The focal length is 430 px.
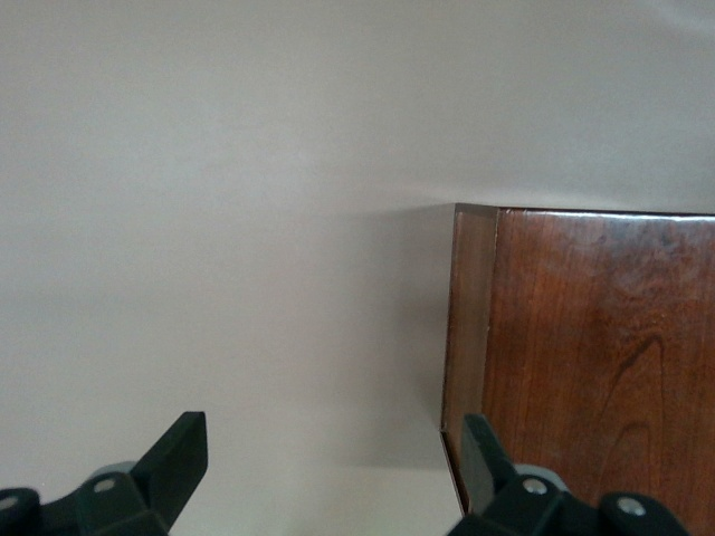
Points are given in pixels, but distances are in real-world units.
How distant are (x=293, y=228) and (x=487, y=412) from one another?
356 mm

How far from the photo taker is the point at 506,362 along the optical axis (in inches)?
16.33

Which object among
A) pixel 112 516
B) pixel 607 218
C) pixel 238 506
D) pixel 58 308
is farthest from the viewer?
pixel 238 506

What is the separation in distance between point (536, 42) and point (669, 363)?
0.423m

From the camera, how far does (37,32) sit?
22.97 inches

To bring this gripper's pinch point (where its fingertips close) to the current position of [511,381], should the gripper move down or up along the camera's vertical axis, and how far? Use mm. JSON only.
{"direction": "down", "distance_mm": 43}

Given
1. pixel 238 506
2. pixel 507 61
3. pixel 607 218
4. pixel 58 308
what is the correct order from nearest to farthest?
pixel 607 218 < pixel 507 61 < pixel 58 308 < pixel 238 506

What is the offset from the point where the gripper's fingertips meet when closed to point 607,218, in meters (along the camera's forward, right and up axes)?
(0.225, 0.233, 0.112)

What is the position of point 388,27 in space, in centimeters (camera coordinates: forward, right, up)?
(56.7, 3.6, 32.4)

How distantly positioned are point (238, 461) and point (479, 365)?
0.451m

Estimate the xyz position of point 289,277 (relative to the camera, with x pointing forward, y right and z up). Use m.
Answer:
(0.630, -0.103, -0.007)

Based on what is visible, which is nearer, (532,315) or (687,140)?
(532,315)

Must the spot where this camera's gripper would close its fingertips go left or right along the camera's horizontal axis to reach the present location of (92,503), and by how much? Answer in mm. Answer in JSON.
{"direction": "left", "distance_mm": 51}

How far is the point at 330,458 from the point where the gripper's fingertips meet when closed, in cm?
56.3

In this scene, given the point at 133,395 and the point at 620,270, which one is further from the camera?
the point at 133,395

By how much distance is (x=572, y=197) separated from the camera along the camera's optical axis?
0.595 meters

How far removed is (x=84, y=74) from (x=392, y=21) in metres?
0.427

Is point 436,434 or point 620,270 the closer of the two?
point 620,270

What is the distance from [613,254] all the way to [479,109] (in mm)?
285

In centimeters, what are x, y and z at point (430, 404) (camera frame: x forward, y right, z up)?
(65.6, 10.6, -20.0)

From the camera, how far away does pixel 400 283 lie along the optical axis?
625mm

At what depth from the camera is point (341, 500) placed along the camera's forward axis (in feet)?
2.263

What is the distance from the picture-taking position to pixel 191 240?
626mm

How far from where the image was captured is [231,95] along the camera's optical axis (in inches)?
23.19

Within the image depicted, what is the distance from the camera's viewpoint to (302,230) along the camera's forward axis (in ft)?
2.027

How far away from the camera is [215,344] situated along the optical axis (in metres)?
0.652

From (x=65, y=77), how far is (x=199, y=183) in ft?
0.754
